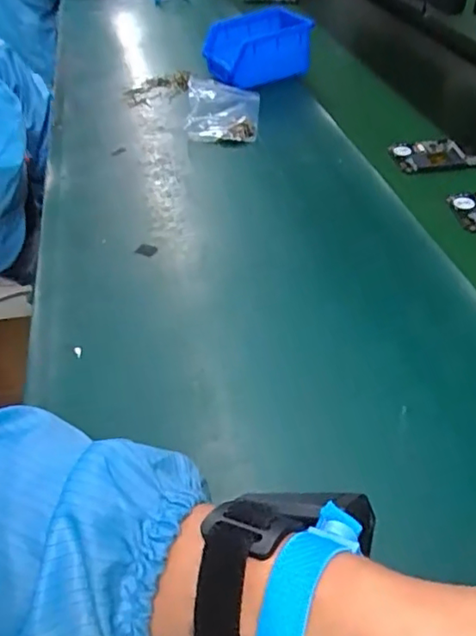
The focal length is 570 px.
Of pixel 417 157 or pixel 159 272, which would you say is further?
pixel 417 157

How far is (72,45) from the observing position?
3.587 feet

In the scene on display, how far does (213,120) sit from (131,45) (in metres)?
0.537

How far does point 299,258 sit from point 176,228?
0.427 feet

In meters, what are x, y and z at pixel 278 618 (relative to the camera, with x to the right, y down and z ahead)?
(0.016, 0.115, 0.224)

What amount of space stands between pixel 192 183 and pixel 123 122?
0.205 metres

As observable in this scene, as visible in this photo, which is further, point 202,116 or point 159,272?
point 202,116

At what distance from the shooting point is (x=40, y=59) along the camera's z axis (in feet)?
4.863

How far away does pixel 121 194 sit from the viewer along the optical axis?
633mm

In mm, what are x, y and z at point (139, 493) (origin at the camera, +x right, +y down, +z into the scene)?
(-45, 79, 262)

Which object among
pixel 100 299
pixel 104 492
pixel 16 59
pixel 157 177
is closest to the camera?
pixel 104 492

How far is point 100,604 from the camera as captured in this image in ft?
0.778

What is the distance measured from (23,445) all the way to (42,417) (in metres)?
0.026

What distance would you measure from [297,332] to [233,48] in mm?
540

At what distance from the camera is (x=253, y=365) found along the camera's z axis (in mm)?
436

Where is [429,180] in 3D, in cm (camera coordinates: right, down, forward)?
(21.0, -15.1, 61.4)

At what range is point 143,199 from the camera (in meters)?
0.616

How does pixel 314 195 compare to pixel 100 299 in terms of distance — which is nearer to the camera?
pixel 100 299

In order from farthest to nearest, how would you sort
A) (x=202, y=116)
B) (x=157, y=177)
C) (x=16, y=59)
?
(x=16, y=59), (x=202, y=116), (x=157, y=177)

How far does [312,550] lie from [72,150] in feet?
2.077

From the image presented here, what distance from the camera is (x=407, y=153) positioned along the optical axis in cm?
65.5

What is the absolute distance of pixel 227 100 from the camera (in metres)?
0.735

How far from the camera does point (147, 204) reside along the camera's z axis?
606 mm
